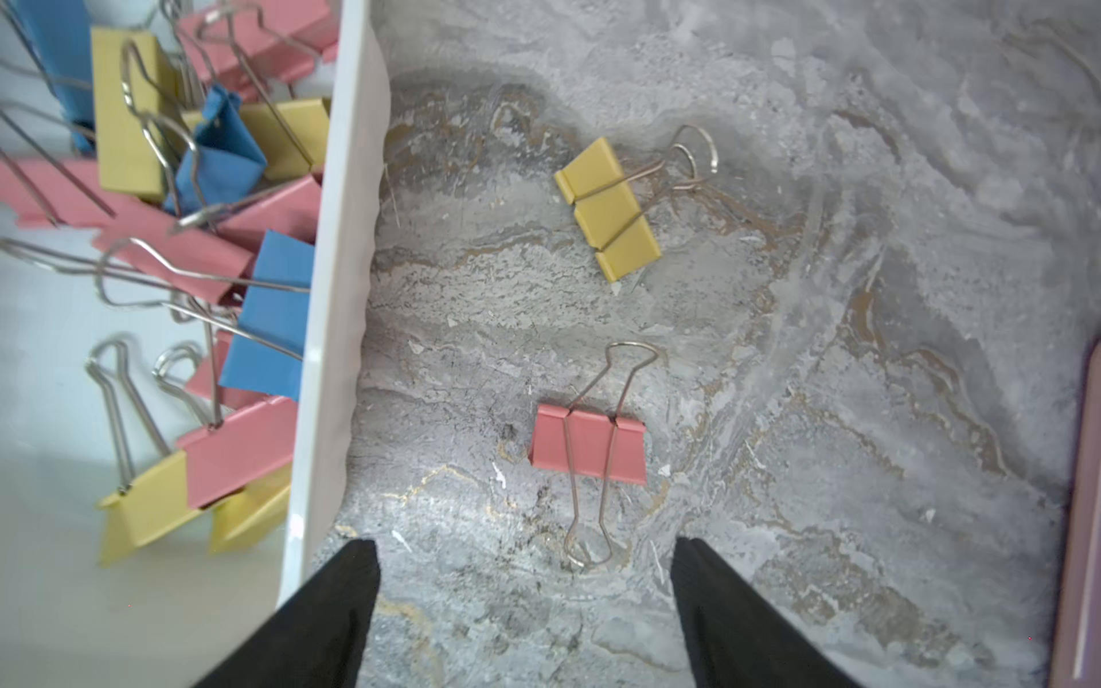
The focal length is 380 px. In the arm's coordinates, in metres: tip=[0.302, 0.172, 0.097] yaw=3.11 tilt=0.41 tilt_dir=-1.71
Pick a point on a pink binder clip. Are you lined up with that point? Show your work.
Pink binder clip: pixel (582, 442)
Going straight down, the gripper lands at: (522, 442)
Offset right in the image ≈ 0.027 m
Offset up in the image ≈ 0.003 m
Image right, in the arm's axes = (cos(yaw), sin(yaw)) = (cos(3.11), sin(3.11)) = (-1.000, 0.032)
Image up, in the arm's axes = (-sin(yaw), cos(yaw)) = (-0.032, -1.000)
Move = offset right · image right + offset up · image up = 0.027 · (-1.000, 0.032) + 0.003 · (-0.032, -1.000) = (-0.027, -0.002) m
New position = tip + move = (0.302, 0.172) + (-0.027, -0.002) = (0.275, 0.170) m
Distance to move = √((-0.027)² + (-0.002)²) = 0.027 m
Lined up (within 0.02 m)? 0.027 ≥ 0.02, so no
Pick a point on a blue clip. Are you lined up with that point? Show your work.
Blue clip: pixel (258, 368)
Going straight down, the gripper lands at: (522, 442)
Offset right in the image ≈ -0.091 m
Offset up in the image ≈ 0.038 m
Image right, in the arm's axes = (cos(yaw), sin(yaw)) = (cos(3.11), sin(3.11)) = (-1.000, 0.032)
Image up, in the arm's axes = (-sin(yaw), cos(yaw)) = (-0.032, -1.000)
Move = offset right · image right + offset up · image up = -0.091 · (-1.000, 0.032) + 0.038 · (-0.032, -1.000) = (0.090, -0.041) m
New position = tip + move = (0.302, 0.172) + (0.090, -0.041) = (0.392, 0.131) m
Distance to move = √(0.090² + (-0.041)²) = 0.099 m
Lined up (within 0.02 m)? 0.099 ≥ 0.02, so no
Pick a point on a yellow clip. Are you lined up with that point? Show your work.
Yellow clip: pixel (304, 113)
Going straight down, the gripper lands at: (522, 442)
Offset right in the image ≈ -0.082 m
Offset up in the image ≈ 0.125 m
Image right, in the arm's axes = (cos(yaw), sin(yaw)) = (cos(3.11), sin(3.11)) = (-1.000, 0.032)
Image up, in the arm's axes = (-sin(yaw), cos(yaw)) = (-0.032, -1.000)
Move = offset right · image right + offset up · image up = -0.082 · (-1.000, 0.032) + 0.125 · (-0.032, -1.000) = (0.078, -0.128) m
New position = tip + move = (0.302, 0.172) + (0.078, -0.128) = (0.380, 0.044) m
Distance to move = √(0.078² + (-0.128)²) = 0.150 m
Lined up (within 0.02 m)? 0.150 ≥ 0.02, so no
